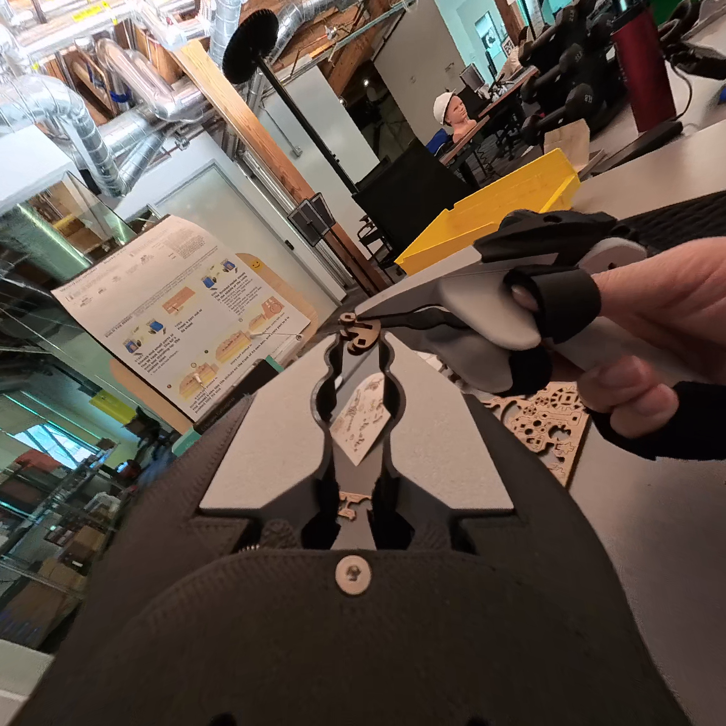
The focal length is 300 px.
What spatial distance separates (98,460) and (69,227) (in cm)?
314.1

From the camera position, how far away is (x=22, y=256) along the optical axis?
325.6cm

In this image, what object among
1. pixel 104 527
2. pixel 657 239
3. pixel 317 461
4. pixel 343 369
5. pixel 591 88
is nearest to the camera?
pixel 317 461

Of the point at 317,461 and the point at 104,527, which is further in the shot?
the point at 104,527

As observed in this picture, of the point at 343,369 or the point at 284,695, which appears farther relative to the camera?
the point at 343,369

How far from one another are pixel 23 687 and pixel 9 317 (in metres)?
3.91

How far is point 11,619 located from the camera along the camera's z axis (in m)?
2.35

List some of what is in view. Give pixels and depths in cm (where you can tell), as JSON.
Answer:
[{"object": "yellow bin", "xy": [491, 219]}, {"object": "printed card", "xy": [361, 420], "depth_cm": 48.3}, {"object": "laser-cut wooden sheet", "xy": [542, 424], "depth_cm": 28.2}, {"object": "instruction sheet", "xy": [184, 314], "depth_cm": 56.9}]

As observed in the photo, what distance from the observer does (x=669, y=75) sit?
2.500 ft

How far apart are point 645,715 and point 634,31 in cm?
97.1

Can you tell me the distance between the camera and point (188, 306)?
0.57 m

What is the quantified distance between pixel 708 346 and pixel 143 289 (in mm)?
718

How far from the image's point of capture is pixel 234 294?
59.8cm

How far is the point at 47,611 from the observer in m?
2.46

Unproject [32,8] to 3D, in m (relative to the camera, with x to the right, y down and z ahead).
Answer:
(-2.055, -2.205, 1.895)

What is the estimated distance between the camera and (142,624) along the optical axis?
0.04m

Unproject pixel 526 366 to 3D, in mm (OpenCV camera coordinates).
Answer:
(81, 2, 150)

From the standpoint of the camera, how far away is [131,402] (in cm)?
477.5
